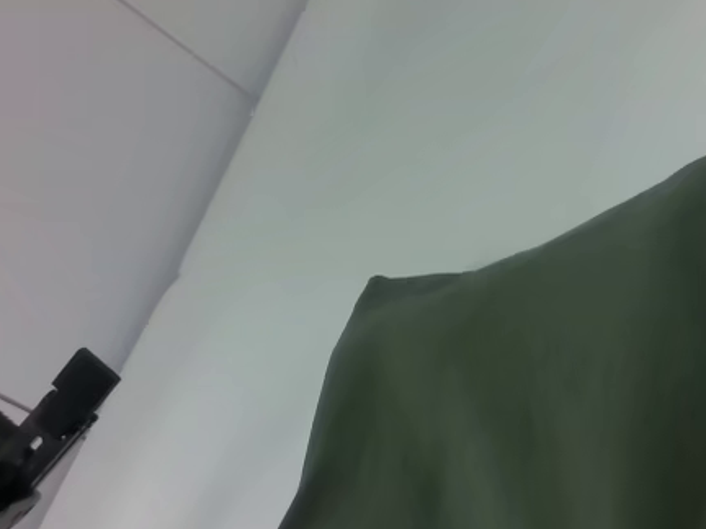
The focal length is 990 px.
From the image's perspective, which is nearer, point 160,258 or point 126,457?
point 126,457

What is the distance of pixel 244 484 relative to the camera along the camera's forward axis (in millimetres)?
552

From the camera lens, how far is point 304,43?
1010mm

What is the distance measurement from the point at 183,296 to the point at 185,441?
227 mm

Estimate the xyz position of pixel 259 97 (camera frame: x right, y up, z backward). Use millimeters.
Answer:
(-100, 179, -1078)

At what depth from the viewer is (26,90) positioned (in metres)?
0.94

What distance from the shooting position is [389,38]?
783mm

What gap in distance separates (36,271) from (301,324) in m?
0.39

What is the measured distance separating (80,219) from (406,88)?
15.48 inches

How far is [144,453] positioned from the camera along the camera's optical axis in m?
0.73

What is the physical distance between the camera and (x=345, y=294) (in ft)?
1.90

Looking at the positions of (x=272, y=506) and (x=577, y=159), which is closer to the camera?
(x=577, y=159)

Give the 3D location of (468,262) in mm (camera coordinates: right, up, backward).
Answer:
(55, 1, -472)

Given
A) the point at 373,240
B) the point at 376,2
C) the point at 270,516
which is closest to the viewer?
the point at 270,516

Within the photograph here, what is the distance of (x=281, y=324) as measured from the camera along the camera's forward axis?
640mm

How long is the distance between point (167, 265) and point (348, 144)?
0.32 metres

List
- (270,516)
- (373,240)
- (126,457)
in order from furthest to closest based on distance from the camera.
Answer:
(126,457), (373,240), (270,516)

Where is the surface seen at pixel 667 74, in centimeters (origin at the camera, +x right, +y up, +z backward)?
(13.4, 8.1, -41.9)

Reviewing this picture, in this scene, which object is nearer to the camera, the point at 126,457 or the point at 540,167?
the point at 540,167

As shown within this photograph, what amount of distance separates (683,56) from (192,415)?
41.7 cm

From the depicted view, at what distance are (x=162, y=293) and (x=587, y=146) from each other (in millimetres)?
604

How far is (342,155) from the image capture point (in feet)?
2.37

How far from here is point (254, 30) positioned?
42.77 inches
